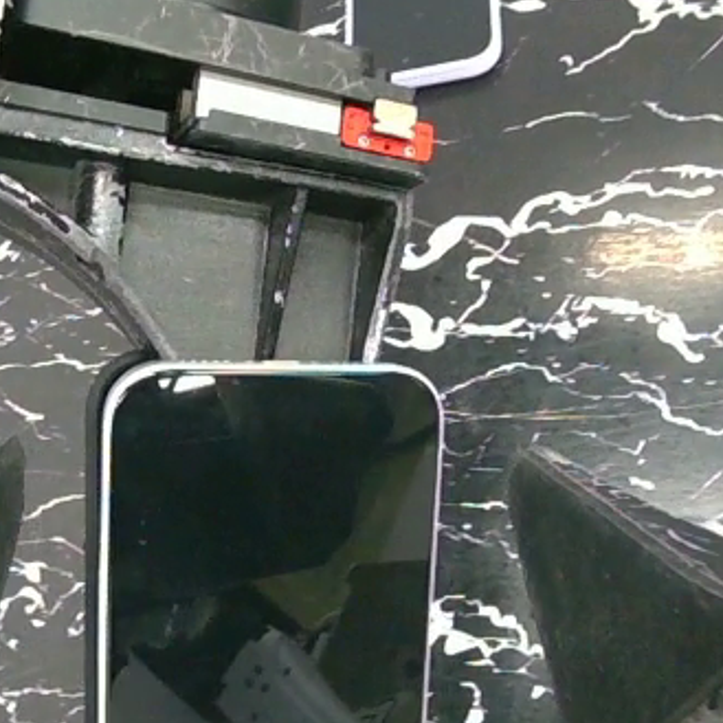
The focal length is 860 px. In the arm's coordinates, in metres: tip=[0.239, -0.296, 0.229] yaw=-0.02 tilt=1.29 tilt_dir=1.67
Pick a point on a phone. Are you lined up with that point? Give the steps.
Phone: at (262, 552)
Going straight down, the gripper lands at: (317, 504)
Error right in the picture ~ -0.011 m
Error up in the picture ~ -0.009 m
Picture right, in the arm's axes = (cos(yaw), sin(yaw)) = (cos(-0.02), sin(-0.02)) = (1.000, -0.020)
Picture up, in the arm's axes = (-sin(yaw), cos(yaw)) = (0.020, 1.000)
Move = error right * picture right + error up * picture up = -0.011 * (1.000, -0.020) + (-0.009) * (0.020, 1.000) = (-0.011, -0.009) m
Target = tip + move = (0.239, -0.296) + (-0.011, -0.009) = (0.228, -0.305) m
Distance to move = sqrt((-0.011)**2 + (-0.009)**2) = 0.014 m
Lined up (within 0.02 m)? 0.014 < 0.02, so yes
